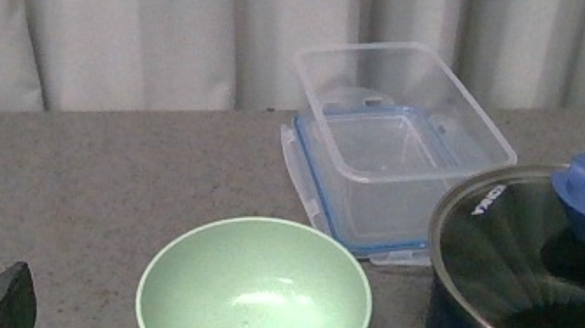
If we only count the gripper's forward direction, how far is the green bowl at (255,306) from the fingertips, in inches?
That'd be 10.0 in.
